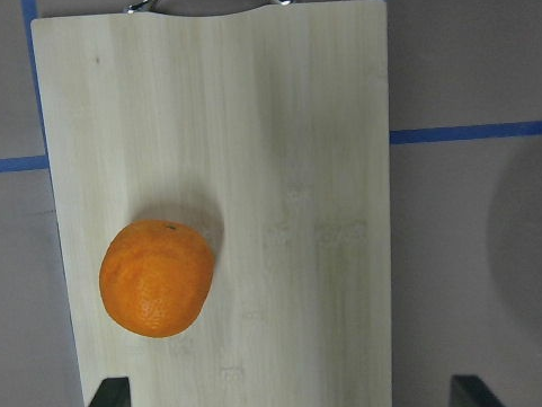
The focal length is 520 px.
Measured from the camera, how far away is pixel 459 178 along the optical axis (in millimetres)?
352

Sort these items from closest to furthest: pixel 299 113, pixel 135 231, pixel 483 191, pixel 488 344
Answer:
1. pixel 135 231
2. pixel 299 113
3. pixel 483 191
4. pixel 488 344

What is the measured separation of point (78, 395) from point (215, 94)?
0.806ft

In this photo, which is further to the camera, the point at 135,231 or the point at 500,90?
the point at 500,90

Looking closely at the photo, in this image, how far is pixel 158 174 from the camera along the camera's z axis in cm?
33.2

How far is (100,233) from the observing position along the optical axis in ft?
1.12

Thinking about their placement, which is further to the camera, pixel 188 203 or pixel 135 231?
pixel 188 203

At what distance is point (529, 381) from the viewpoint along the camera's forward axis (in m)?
0.39

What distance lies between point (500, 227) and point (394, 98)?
0.379ft

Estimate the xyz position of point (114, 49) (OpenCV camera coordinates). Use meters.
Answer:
(-0.096, -0.095, 0.314)

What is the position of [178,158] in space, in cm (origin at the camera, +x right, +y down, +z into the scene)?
(-5.9, -2.9, 33.1)

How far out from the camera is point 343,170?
337 mm

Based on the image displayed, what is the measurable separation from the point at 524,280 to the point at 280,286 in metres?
0.17

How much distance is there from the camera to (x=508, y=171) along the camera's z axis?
1.156 ft

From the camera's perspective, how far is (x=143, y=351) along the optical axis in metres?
0.36

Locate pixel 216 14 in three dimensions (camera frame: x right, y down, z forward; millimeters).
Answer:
(-34, -118, 322)

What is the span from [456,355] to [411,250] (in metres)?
0.09

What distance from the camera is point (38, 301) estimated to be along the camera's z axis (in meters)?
0.37

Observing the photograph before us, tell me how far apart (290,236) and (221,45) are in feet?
0.42

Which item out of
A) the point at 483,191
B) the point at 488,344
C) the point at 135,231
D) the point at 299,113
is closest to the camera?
the point at 135,231

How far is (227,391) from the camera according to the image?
367 millimetres

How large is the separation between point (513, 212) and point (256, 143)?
0.590ft

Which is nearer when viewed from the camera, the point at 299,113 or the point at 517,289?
the point at 299,113
